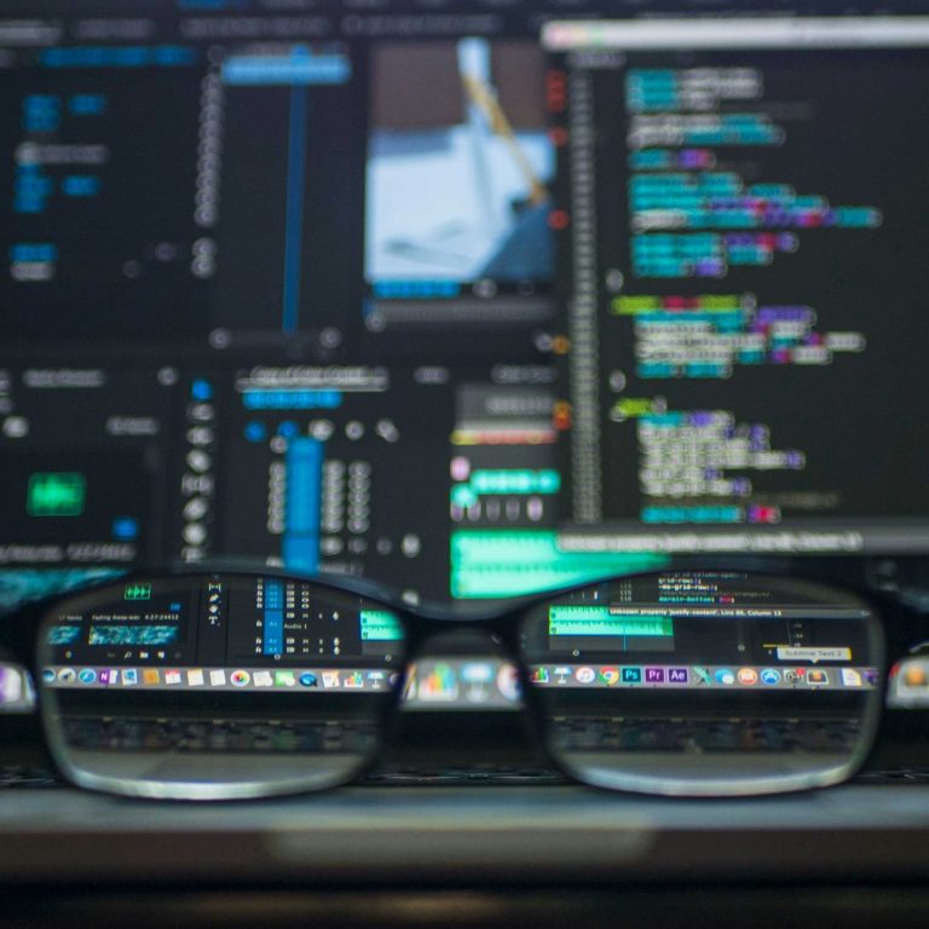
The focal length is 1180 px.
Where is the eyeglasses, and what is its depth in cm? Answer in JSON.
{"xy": [359, 653], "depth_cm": 17.4}
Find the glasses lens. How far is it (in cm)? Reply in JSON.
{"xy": [218, 684], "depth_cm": 17.4}
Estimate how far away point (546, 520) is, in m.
0.222
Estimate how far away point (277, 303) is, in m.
0.237
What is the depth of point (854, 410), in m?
0.225
